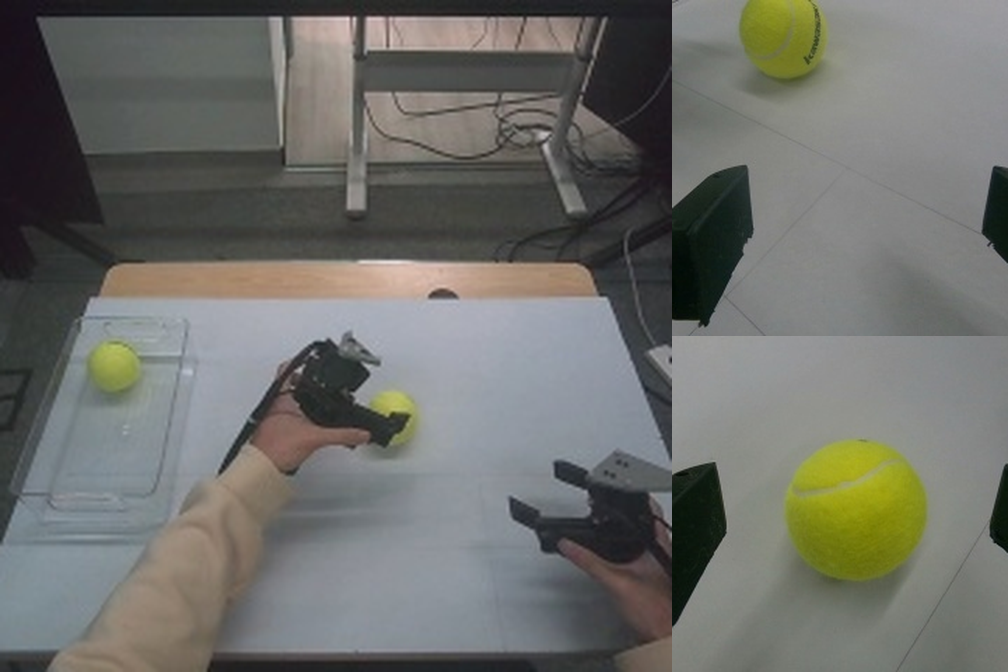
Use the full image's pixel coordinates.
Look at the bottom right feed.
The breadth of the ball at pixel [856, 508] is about 6.1 cm.
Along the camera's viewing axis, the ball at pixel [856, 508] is 11.8 cm out.
